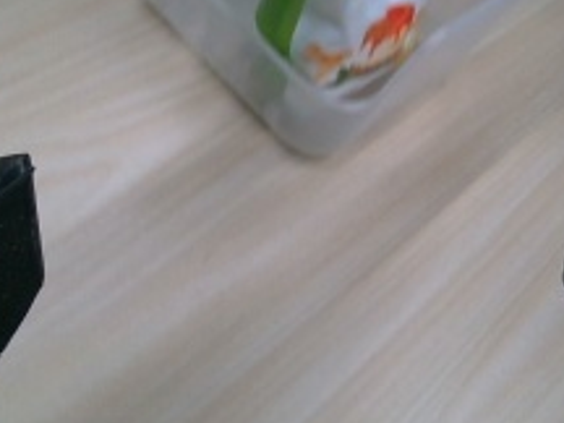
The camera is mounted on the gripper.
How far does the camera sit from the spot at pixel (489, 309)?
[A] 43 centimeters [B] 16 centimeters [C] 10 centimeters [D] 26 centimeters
D
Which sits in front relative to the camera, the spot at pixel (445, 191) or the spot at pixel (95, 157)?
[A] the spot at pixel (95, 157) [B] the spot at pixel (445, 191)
A
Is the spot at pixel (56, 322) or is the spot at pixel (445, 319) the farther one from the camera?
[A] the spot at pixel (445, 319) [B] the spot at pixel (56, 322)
A
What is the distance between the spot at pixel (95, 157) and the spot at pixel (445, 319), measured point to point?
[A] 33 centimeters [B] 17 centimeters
B
